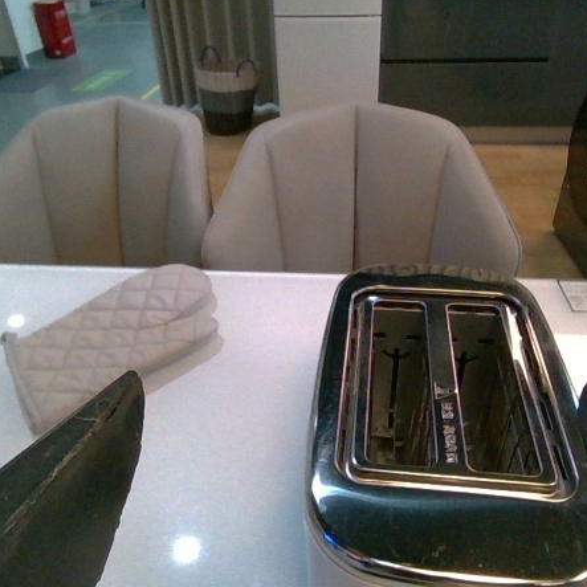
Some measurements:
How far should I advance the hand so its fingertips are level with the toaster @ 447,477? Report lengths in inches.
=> 4 in or so.
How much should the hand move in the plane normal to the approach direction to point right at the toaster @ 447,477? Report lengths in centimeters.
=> Shift 6 cm to the right and 15 cm down.
